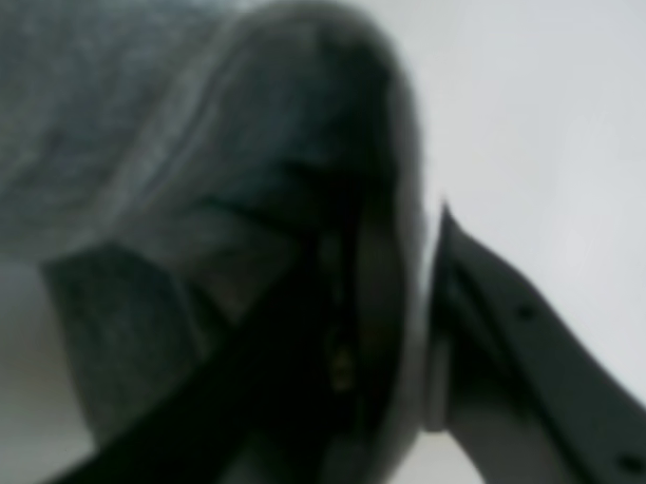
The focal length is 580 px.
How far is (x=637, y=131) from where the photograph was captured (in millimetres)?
139

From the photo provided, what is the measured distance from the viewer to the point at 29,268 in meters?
0.123

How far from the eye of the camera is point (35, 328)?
127 millimetres

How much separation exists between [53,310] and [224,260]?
1.44 inches

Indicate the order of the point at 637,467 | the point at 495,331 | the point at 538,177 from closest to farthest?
the point at 637,467
the point at 495,331
the point at 538,177

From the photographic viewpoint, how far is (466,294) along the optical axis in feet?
0.286

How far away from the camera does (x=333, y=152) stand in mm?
114

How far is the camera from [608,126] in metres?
0.139

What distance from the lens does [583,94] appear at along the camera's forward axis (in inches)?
5.43

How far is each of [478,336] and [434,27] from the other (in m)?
0.084

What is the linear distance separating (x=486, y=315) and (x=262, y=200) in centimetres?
5.4

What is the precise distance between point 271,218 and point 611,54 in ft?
0.311

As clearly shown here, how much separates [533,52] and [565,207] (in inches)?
1.53

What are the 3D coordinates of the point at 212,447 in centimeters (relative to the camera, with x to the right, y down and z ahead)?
(-1.1, 2.2, 6.2)

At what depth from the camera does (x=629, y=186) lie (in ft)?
0.459

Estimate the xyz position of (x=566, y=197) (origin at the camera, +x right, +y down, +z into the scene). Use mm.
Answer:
(61, -11, 139)

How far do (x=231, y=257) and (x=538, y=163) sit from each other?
0.253ft

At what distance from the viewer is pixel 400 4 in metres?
0.133

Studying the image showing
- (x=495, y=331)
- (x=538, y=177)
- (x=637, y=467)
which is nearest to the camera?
(x=637, y=467)

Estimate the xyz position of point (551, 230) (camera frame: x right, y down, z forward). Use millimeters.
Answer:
(57, -3, 139)

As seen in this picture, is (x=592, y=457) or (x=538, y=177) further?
(x=538, y=177)
